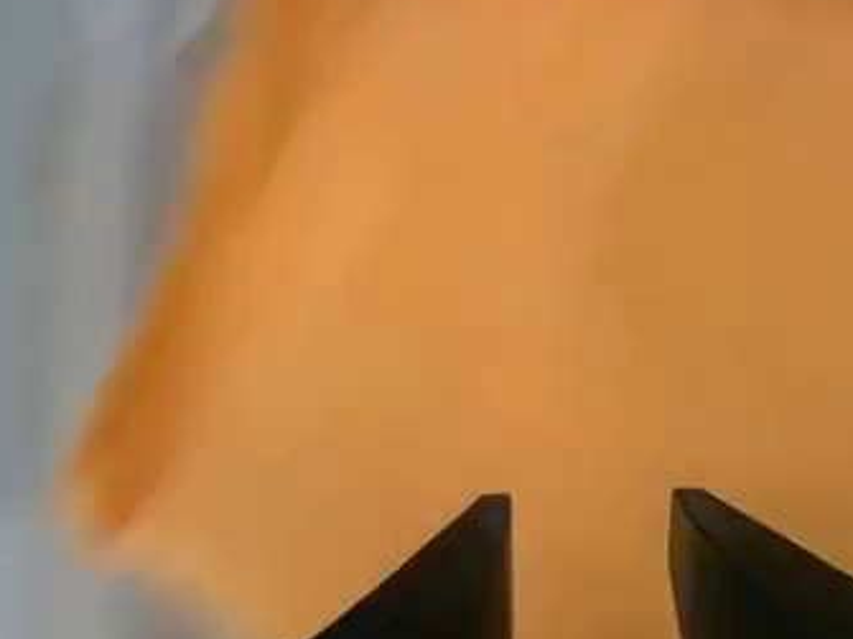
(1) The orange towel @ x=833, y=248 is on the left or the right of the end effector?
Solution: Right.
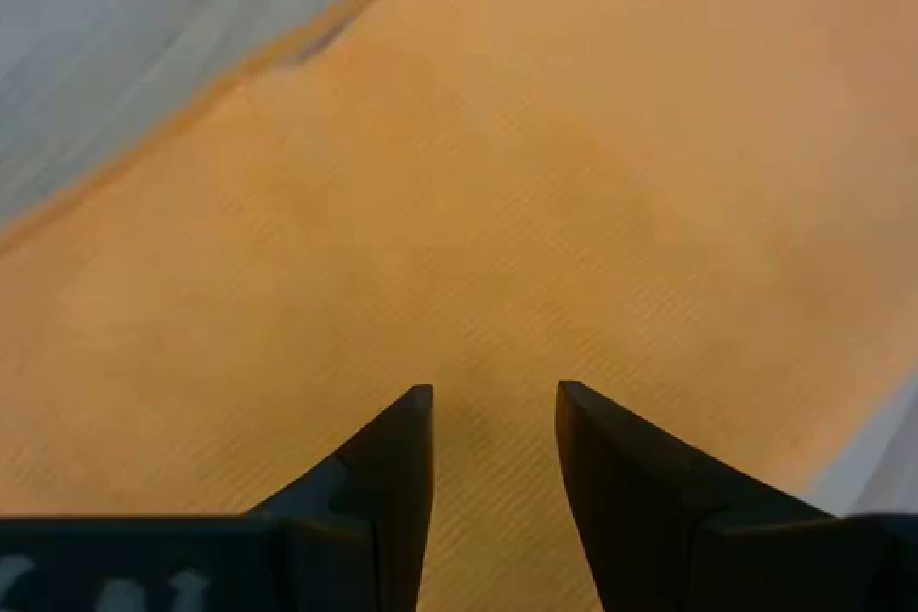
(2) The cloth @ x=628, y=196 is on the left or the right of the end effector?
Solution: Right.
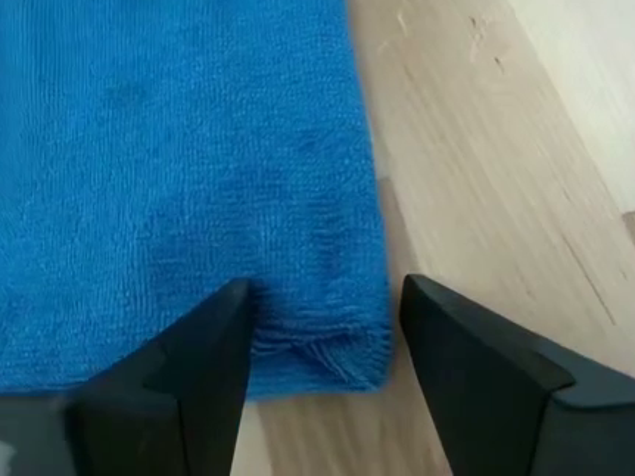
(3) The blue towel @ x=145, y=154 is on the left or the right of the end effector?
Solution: Left.
